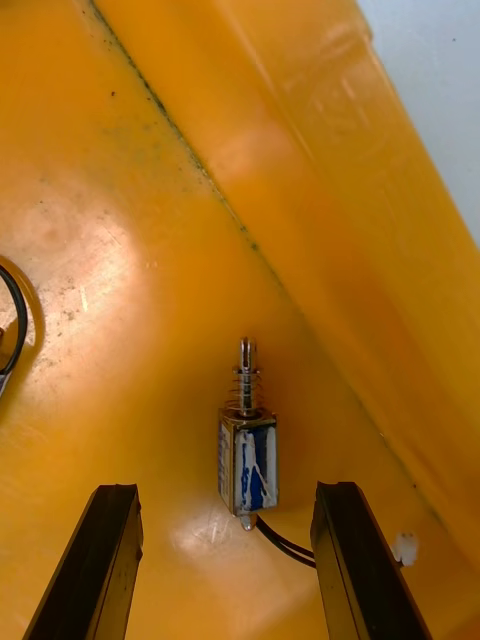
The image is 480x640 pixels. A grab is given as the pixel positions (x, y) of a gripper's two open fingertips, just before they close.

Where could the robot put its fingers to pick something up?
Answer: [[197, 462], [293, 455]]

